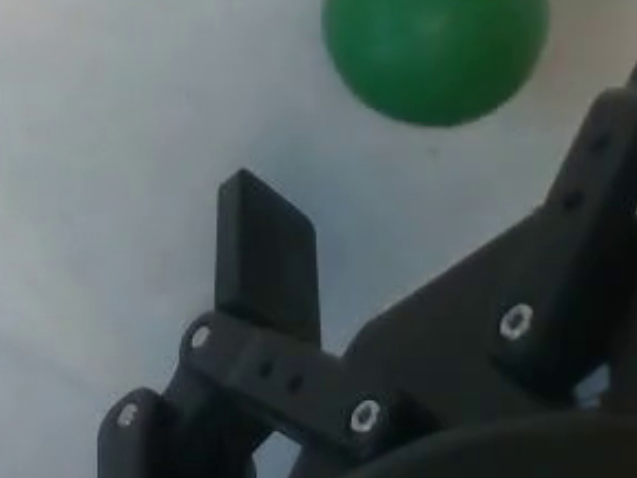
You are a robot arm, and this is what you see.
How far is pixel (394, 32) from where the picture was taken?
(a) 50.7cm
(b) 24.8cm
(b) 24.8cm
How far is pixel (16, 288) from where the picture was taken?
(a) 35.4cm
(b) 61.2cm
(a) 35.4cm
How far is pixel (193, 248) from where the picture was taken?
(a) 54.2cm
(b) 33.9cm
(b) 33.9cm
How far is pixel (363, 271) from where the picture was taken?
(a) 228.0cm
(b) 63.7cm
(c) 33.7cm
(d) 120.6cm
(c) 33.7cm
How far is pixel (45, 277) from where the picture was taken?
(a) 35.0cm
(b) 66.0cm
(a) 35.0cm
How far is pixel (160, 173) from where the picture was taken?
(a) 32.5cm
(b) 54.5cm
(a) 32.5cm
